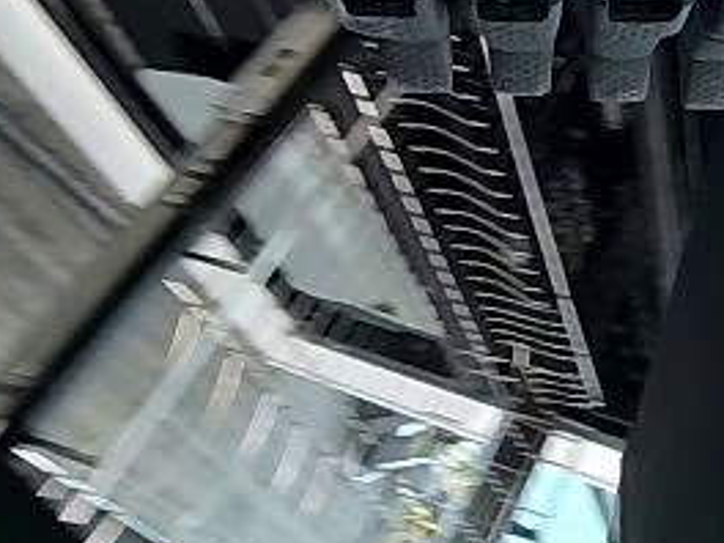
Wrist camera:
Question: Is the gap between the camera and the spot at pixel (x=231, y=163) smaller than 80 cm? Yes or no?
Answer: Yes.

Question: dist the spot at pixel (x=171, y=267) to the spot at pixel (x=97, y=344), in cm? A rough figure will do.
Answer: It's about 4 cm.

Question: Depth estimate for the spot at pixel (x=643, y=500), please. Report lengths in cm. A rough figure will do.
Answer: Depth: 7 cm.

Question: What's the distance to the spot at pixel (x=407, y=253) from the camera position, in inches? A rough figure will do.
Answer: The camera is 27 in from the spot at pixel (x=407, y=253).

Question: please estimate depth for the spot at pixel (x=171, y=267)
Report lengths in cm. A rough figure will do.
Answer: The spot at pixel (x=171, y=267) sits about 38 cm away.

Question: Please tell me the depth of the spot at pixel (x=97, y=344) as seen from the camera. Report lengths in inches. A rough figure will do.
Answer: Roughly 14 in.

